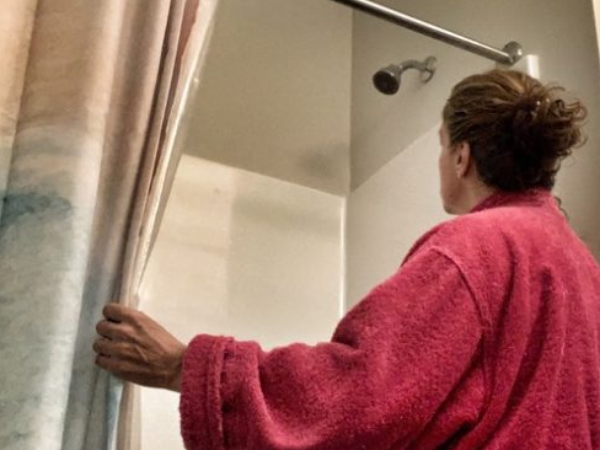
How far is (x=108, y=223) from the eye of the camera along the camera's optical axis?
101cm

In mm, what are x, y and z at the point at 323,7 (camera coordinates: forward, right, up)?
(2180, 61, 550)

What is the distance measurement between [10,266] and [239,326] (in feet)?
2.92

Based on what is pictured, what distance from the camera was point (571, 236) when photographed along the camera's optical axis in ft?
3.46

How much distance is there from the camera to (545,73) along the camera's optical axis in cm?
140

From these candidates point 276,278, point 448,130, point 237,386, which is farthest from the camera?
point 276,278

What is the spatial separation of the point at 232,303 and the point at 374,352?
37.0 inches

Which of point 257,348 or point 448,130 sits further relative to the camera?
point 448,130

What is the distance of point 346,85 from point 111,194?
47.4 inches

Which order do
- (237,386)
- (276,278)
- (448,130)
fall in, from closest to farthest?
(237,386) < (448,130) < (276,278)

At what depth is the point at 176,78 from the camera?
111cm

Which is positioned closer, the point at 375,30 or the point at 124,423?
the point at 124,423

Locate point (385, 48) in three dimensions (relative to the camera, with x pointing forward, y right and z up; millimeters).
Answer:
(2041, 203, 419)

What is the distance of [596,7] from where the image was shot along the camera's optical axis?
1316 mm

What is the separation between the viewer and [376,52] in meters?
2.08

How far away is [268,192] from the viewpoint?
75.6 inches

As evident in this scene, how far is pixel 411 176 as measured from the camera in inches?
69.7

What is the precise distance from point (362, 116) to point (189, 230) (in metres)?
0.53

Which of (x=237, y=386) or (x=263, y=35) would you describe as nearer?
(x=237, y=386)

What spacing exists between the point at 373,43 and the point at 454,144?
3.26ft

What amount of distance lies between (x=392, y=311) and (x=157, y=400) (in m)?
0.85

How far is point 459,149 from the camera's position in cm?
116

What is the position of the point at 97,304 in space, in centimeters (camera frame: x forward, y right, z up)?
(98, -23, -9)
